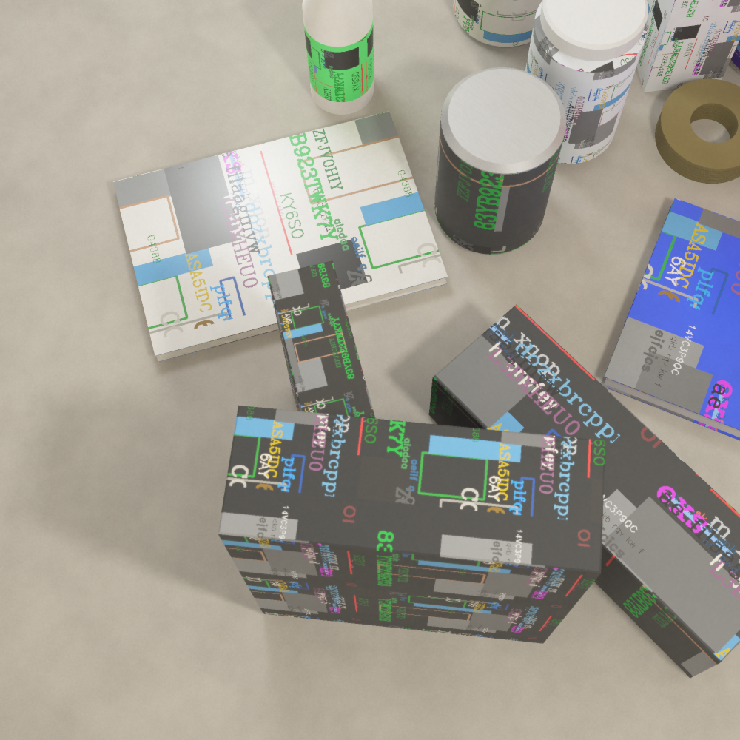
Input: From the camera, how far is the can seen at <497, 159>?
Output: approx. 672 millimeters
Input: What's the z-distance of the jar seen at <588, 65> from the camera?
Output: approx. 693 millimeters
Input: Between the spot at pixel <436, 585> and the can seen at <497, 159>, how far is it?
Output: approx. 257 millimeters
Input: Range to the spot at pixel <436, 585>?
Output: approx. 555 millimeters
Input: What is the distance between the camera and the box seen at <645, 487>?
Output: approx. 643 millimeters
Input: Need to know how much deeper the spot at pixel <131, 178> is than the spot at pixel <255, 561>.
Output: approx. 238 millimeters
